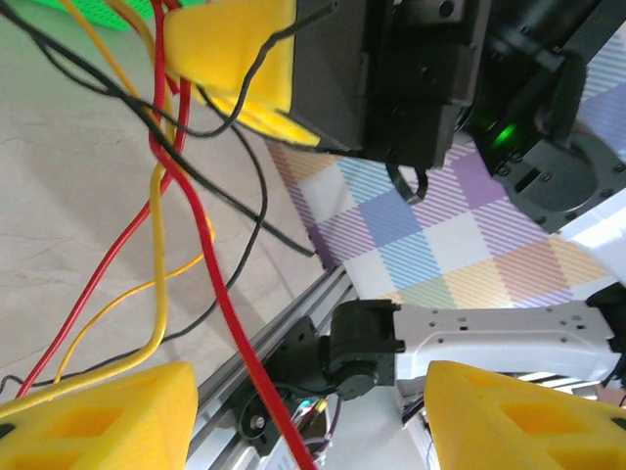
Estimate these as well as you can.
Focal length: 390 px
In which direction and by how much should the end effector translate sideways to align with the green basket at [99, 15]? In inches, please. -> Estimate: 8.3 in left.
Would moving the gripper 20 in in its pointing direction leave it still before the green basket? -> no
What's the image-vertical offset of the green basket from the gripper's line in the wrist camera? In inches, please. -> Target offset 4.1 in up.
